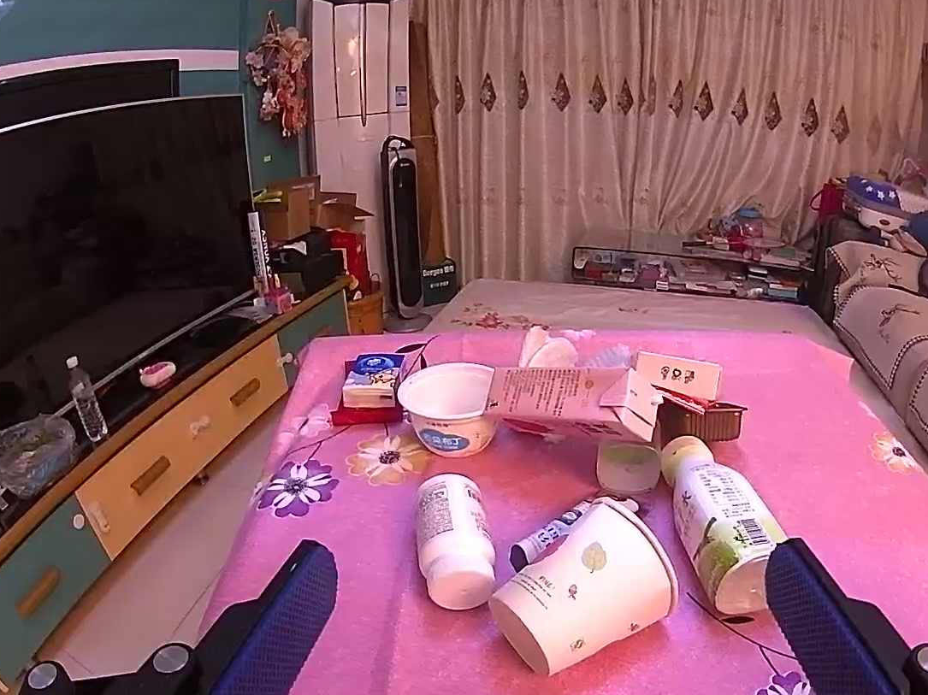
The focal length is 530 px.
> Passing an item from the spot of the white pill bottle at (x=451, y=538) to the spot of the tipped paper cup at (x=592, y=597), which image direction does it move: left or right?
Right
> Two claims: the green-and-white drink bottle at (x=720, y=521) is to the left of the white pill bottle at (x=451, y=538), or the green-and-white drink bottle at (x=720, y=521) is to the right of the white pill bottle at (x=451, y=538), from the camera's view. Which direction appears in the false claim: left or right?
Left
